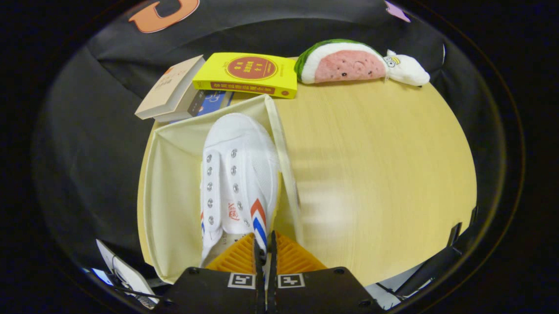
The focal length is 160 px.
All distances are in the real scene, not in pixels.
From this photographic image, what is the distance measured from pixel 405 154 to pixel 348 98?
0.228m

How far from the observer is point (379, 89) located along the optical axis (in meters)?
0.392

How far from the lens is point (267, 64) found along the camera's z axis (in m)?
0.378

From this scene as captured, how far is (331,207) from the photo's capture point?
27.0 cm

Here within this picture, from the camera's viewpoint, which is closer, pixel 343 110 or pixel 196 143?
pixel 196 143

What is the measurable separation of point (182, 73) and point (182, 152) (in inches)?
13.20

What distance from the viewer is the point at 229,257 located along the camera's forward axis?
8.5cm

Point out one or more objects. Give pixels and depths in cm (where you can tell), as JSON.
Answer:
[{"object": "small white plush", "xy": [405, 69]}, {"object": "yellow book", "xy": [246, 74], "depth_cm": 35.0}, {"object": "watermelon plush", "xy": [342, 62], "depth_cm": 31.7}, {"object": "round wooden table", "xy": [374, 170], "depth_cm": 28.7}, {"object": "open storage box", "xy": [167, 189], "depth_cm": 19.8}]

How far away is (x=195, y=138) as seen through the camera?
0.231 meters

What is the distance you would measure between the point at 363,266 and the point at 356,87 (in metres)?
0.538

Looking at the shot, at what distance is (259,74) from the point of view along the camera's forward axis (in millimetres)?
357

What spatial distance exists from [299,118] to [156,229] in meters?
0.378

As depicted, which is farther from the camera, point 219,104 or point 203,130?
point 219,104

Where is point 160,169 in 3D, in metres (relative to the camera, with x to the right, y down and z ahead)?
(-0.183, 0.020, 0.193)

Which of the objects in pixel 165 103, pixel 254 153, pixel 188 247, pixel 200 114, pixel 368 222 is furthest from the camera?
pixel 200 114

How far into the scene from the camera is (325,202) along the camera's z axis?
0.276m

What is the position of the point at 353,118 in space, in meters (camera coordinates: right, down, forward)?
(0.182, -0.110, 0.350)

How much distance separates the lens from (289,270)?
75 mm
